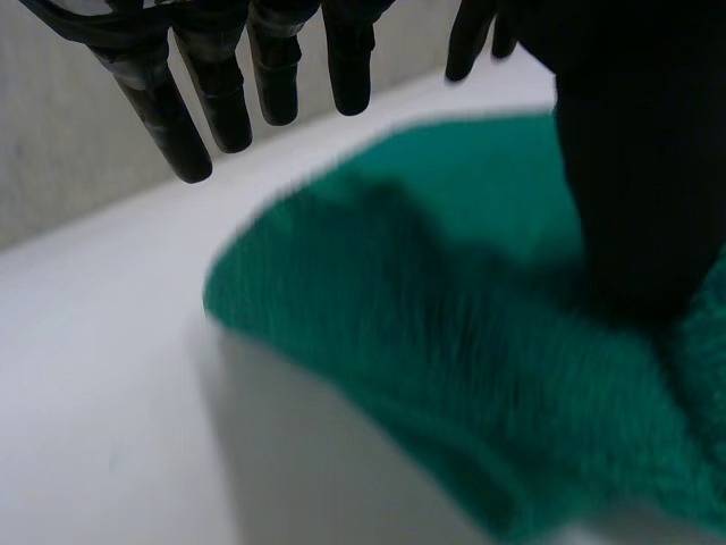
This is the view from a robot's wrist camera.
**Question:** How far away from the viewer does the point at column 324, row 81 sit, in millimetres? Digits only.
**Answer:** 670

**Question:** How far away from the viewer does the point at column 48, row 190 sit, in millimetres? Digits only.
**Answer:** 551

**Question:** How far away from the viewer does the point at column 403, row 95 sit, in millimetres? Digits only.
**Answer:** 650

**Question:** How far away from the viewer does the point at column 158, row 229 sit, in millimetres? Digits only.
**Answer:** 424

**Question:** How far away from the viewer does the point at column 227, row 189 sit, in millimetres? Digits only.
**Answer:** 475

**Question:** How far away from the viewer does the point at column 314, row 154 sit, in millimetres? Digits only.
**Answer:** 488

